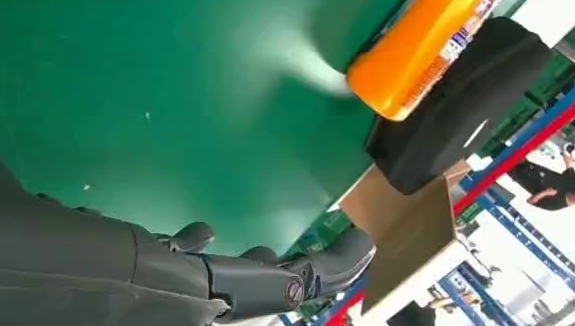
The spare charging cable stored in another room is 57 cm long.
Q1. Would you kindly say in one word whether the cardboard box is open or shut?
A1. Open

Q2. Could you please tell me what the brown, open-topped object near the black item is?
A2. A cardboard box

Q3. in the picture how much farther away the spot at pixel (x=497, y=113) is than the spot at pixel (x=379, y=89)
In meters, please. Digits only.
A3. 0.22

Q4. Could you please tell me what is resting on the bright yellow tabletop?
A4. The tabletop is actually green, and an orange bottle and a black case are on it.

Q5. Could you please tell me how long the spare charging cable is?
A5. 57 cm

